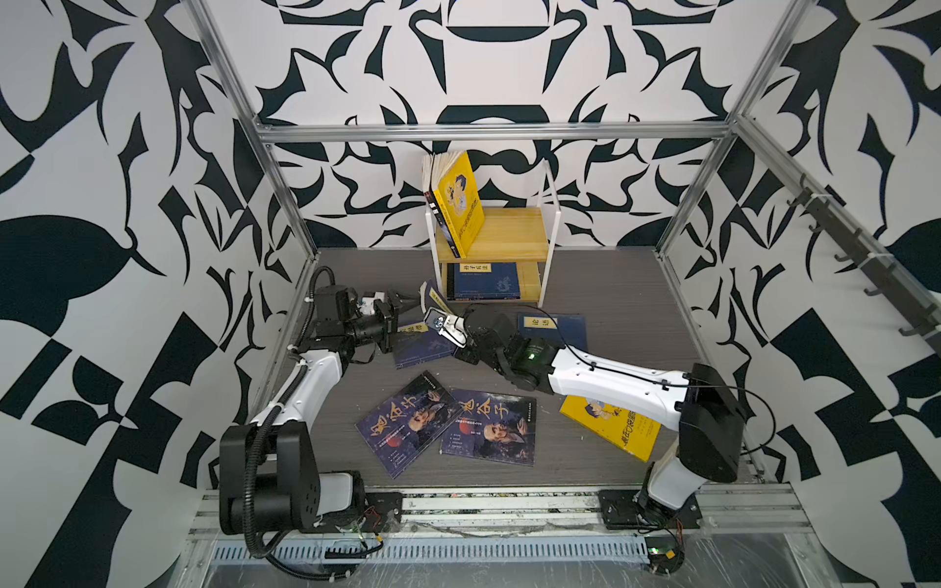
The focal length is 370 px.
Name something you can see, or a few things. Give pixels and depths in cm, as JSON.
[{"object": "wooden white frame bookshelf", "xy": [509, 257], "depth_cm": 94.2}, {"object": "black book leaning on shelf", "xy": [431, 195], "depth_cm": 78.4}]
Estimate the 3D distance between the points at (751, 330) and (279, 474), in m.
1.017
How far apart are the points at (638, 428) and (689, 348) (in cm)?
31.2
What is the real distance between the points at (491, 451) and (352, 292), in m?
0.460
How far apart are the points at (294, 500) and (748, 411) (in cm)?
99.4
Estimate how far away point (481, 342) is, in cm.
60.1
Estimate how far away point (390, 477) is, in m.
0.790
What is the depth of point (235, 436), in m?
0.428
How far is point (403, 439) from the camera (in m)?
0.834
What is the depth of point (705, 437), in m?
0.427
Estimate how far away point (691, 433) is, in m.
0.432
